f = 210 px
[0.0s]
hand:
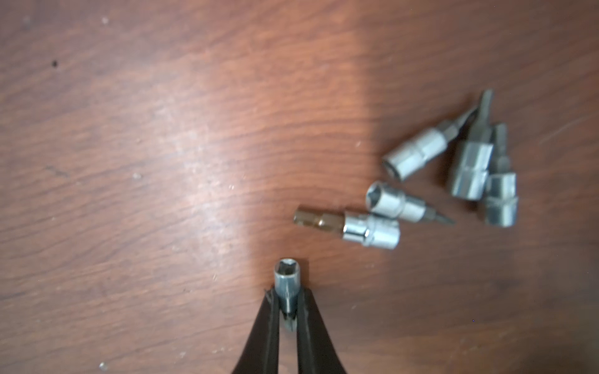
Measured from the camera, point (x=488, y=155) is 0.070 m away.
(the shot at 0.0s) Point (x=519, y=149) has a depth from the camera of 0.078 m.
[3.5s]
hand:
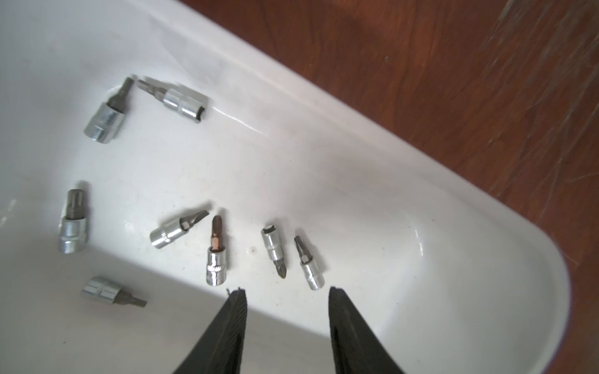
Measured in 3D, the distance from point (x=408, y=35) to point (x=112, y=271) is 0.220 m.
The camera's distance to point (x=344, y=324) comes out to 0.076 m.
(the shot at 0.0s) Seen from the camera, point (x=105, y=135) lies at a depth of 0.077 m.
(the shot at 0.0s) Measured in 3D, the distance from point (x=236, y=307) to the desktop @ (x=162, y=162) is 0.068 m.
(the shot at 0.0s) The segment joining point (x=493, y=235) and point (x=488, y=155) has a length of 0.038 m.
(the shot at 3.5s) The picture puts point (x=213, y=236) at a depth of 0.127 m.
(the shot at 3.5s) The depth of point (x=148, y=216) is 0.125 m.
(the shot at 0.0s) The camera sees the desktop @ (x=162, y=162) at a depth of 0.080 m.
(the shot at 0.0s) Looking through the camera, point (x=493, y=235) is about 0.087 m away.
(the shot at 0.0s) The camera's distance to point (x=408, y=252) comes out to 0.090 m.
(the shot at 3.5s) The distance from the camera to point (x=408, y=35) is 0.119 m.
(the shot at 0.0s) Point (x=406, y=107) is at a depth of 0.073 m.
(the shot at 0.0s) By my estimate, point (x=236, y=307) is 0.098 m from the camera.
